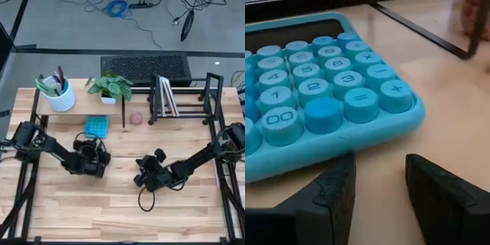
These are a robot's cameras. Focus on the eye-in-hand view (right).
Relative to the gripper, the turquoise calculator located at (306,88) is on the left.
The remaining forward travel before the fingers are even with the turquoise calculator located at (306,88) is 14 millimetres.
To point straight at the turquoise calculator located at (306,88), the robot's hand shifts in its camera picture up.
